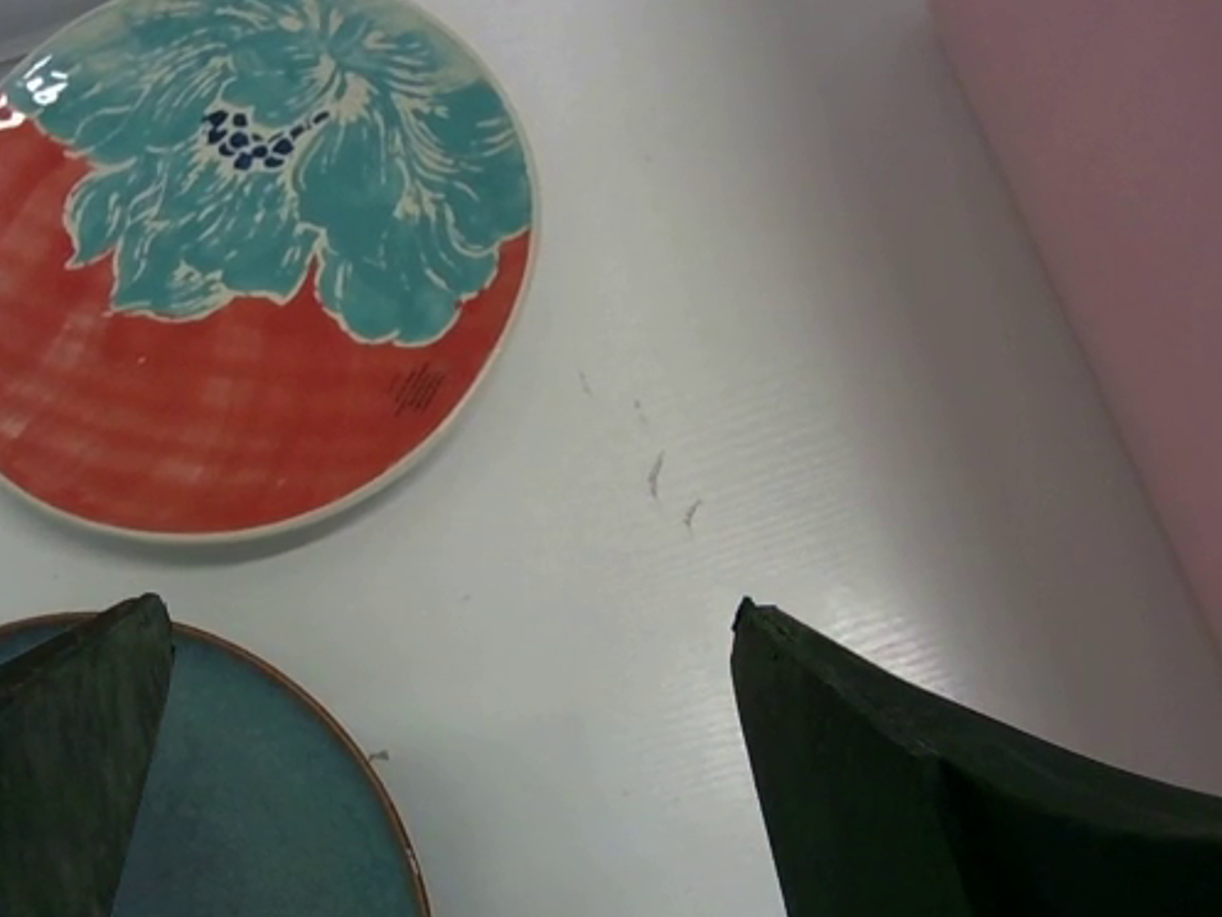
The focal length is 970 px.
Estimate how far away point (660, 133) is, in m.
0.346
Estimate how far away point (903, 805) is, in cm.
9.0
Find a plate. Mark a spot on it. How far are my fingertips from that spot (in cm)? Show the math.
Where the fingertips would meet: at (449, 627), depth ≈ 14.9 cm
Plate: at (229, 229), depth ≈ 34.2 cm
Ahead = object depth − fingertip depth = 34.2 − 14.9 = 19.3 cm
Right of the fingertips ≈ -8.7 cm
Down from the fingertips ≈ -11.7 cm
Straight-line distance = √(ahead² + right² + down²) = √(19.3² + (-8.7)² + (-11.7)²) = 24.2 cm
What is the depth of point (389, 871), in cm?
26.8
